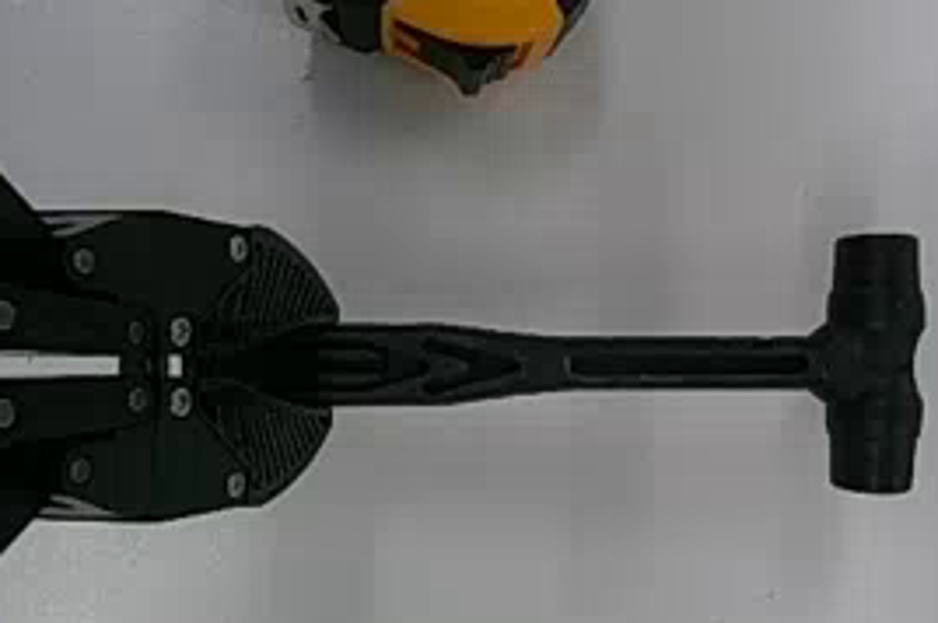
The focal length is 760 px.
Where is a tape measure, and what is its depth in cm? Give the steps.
Position in the image: (470, 8)
Opposite edges: (295, 19), (575, 19)
Apparent size = 575 - 295 = 280 px
Actual size ≈ 7.8 cm
Depth = focal length * actual size / apparent size = 760 * 7.8 / 280 = 21.2 cm
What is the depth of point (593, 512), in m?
0.26
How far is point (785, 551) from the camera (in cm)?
27.6
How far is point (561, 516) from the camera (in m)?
0.25
